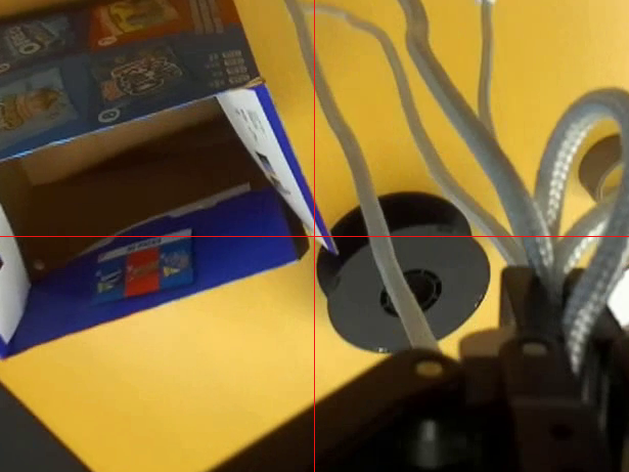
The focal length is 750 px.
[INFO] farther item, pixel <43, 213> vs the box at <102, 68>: pixel <43, 213>
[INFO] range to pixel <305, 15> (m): 0.700
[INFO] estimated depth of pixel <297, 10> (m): 0.697
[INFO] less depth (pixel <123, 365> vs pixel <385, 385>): pixel <385, 385>
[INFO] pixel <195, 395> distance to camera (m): 0.990
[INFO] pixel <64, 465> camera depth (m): 2.323
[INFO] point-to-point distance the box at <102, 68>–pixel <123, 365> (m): 0.472
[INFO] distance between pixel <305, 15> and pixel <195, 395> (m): 0.520
